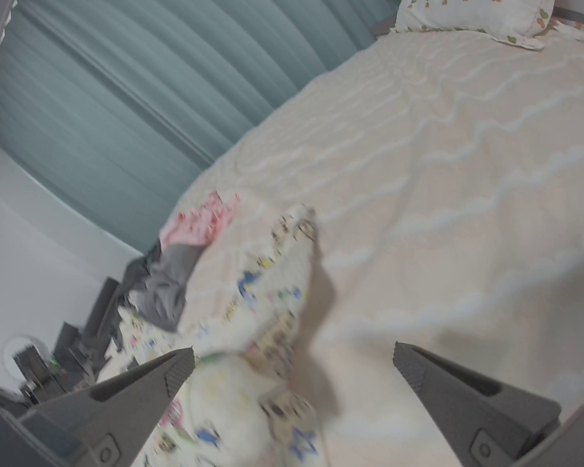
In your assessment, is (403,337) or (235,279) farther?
(235,279)

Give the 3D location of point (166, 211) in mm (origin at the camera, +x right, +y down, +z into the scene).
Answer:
(-1146, -214, 1763)

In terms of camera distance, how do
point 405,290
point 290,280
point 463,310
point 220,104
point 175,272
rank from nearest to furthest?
point 463,310 → point 405,290 → point 290,280 → point 175,272 → point 220,104

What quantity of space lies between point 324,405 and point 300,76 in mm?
1384

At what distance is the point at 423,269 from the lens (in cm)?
14.1

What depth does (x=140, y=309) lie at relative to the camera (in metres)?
0.376

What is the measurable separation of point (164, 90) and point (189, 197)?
2.391ft

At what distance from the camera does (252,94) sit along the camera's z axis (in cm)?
112.3

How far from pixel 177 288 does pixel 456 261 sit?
480mm

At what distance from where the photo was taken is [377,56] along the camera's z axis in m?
0.543

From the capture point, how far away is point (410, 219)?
0.581 feet

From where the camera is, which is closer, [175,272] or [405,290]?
[405,290]

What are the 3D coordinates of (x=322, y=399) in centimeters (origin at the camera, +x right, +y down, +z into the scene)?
(2.3, 11.8, 12.5)

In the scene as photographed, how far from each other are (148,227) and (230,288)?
212.9cm

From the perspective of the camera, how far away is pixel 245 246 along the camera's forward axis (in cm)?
34.5

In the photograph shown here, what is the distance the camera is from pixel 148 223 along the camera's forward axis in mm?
1872

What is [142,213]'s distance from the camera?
1783mm

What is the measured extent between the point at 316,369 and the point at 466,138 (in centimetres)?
27.0

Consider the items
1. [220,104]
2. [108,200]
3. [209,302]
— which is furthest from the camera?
[108,200]

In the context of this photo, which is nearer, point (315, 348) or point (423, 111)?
point (315, 348)

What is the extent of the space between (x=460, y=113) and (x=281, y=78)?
116.8 centimetres

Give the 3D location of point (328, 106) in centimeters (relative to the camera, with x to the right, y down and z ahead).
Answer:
(9.8, -33.8, 51.4)

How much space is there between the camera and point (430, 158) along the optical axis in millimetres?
200
